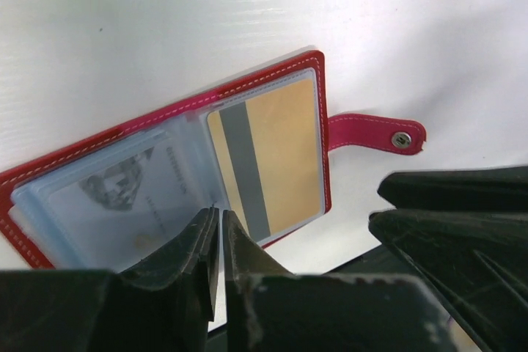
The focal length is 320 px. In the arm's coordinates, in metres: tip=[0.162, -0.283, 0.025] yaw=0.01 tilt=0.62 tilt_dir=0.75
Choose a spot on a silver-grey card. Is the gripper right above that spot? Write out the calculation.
Silver-grey card: pixel (113, 198)
Where the gripper would land: (208, 200)
Gap right in the image ≈ -0.044 m
Gap up in the image ≈ 0.012 m
Image right, in the arm's axes = (cos(yaw), sin(yaw)) = (cos(0.01), sin(0.01)) = (1.000, 0.010)
Image up, in the arm's axes = (-sin(yaw), cos(yaw)) = (-0.010, 1.000)
Move = gap right * image right + gap up * image up = -0.044 * (1.000, 0.010) + 0.012 * (-0.010, 1.000) = (-0.044, 0.012) m
Target = tip + move = (0.162, -0.283) + (-0.044, 0.012) = (0.118, -0.271) m
Length of the move = sqrt((-0.044)^2 + 0.012^2) = 0.046 m
Lined up (within 0.02 m)? 0.046 >= 0.02, so no
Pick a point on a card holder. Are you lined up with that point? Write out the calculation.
Card holder: pixel (157, 132)
Where the gripper would land: (208, 200)
Gap right in the image ≈ -0.022 m
Gap up in the image ≈ 0.039 m
Image right, in the arm's axes = (cos(yaw), sin(yaw)) = (cos(0.01), sin(0.01)) = (1.000, 0.010)
Image up, in the arm's axes = (-sin(yaw), cos(yaw)) = (-0.010, 1.000)
Move = gap right * image right + gap up * image up = -0.022 * (1.000, 0.010) + 0.039 * (-0.010, 1.000) = (-0.022, 0.039) m
Target = tip + move = (0.162, -0.283) + (-0.022, 0.039) = (0.140, -0.244) m
Length of the move = sqrt((-0.022)^2 + 0.039^2) = 0.045 m
Lined up (within 0.02 m)? 0.045 >= 0.02, so no
